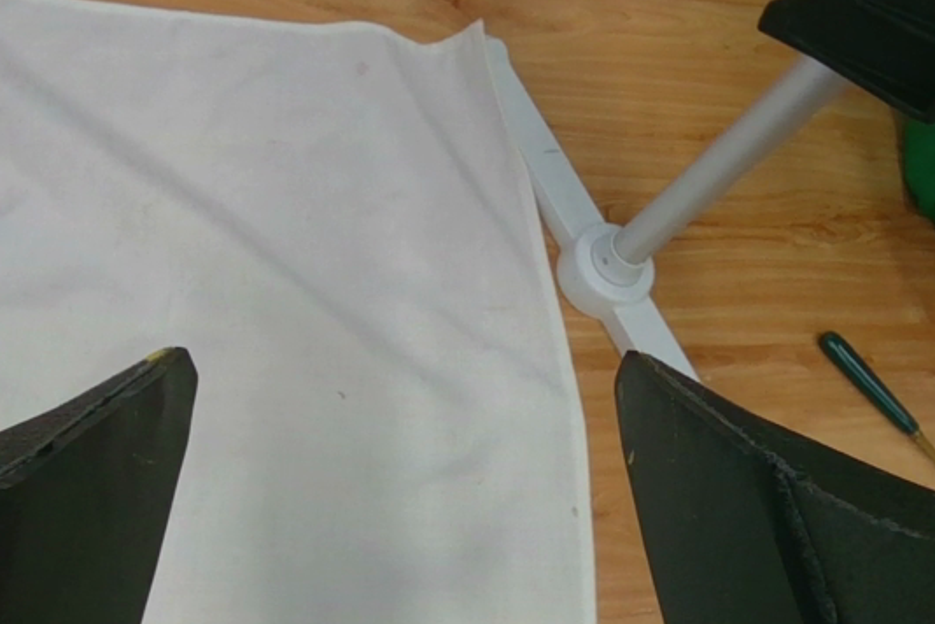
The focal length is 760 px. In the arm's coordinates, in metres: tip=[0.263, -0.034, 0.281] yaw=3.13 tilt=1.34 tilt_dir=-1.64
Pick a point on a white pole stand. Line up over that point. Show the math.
White pole stand: at (606, 274)
Going straight down, the gripper lands at: (291, 535)
Error right in the image ≈ 0.183 m
Error up in the image ≈ 0.160 m
Image right, in the arm's axes = (cos(yaw), sin(yaw)) = (cos(3.13), sin(3.13)) = (-1.000, 0.012)
Image up, in the arm's axes = (-sin(yaw), cos(yaw)) = (-0.012, -1.000)
Move = error right * image right + error up * image up = 0.183 * (-1.000, 0.012) + 0.160 * (-0.012, -1.000) = (-0.185, -0.158) m
New position = tip + move = (0.263, -0.034) + (-0.185, -0.158) = (0.078, -0.192) m
Length of the move = sqrt((-0.185)^2 + (-0.158)^2) = 0.243 m
Lined up already (within 0.02 m)? 0.243 >= 0.02, so no
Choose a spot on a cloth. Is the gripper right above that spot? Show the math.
Cloth: at (58, 183)
Going straight down, the gripper lands at: (291, 535)
Error right in the image ≈ -0.151 m
Error up in the image ≈ 0.190 m
Image right, in the arm's axes = (cos(yaw), sin(yaw)) = (cos(3.13), sin(3.13)) = (-1.000, 0.012)
Image up, in the arm's axes = (-sin(yaw), cos(yaw)) = (-0.012, -1.000)
Move = error right * image right + error up * image up = -0.151 * (-1.000, 0.012) + 0.190 * (-0.012, -1.000) = (0.149, -0.192) m
New position = tip + move = (0.263, -0.034) + (0.149, -0.192) = (0.412, -0.226) m
Length of the move = sqrt(0.149^2 + (-0.192)^2) = 0.243 m
Lined up (within 0.02 m)? 0.243 >= 0.02, so no
